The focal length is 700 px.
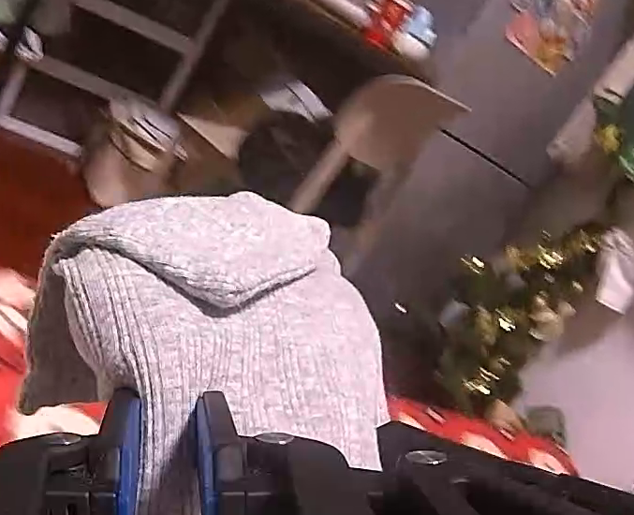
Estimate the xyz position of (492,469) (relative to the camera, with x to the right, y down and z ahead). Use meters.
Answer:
(0.027, 0.031, 0.098)

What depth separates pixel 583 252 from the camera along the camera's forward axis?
172.9 centimetres

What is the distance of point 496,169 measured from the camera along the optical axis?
1.90 m

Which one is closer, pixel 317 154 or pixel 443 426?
pixel 443 426

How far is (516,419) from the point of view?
1.66m

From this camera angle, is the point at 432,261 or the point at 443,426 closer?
the point at 443,426

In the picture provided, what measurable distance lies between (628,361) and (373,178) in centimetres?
85.4

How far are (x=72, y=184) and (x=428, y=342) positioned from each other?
3.491 feet

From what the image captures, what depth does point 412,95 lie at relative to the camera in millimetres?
1140

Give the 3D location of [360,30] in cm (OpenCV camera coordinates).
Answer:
(12.5, -57.5, 172.3)

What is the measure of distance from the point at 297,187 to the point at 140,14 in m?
0.92

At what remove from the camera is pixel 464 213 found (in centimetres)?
195.6

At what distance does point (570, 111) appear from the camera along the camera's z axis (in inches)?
73.13

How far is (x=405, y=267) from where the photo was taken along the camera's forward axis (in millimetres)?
2000

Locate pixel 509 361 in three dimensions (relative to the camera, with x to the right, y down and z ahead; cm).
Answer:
(53.5, 28.1, 185.1)

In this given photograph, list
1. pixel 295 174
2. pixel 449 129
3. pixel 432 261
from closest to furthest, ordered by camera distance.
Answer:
pixel 295 174
pixel 449 129
pixel 432 261

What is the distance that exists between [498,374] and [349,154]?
962mm

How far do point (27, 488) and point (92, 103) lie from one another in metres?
1.92

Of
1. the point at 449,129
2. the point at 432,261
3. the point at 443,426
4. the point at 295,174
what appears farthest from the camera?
the point at 432,261

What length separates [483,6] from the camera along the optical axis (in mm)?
1638

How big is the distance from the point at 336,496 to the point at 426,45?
5.806 feet

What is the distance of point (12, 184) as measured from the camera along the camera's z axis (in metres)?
1.61

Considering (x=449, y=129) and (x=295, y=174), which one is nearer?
(x=295, y=174)
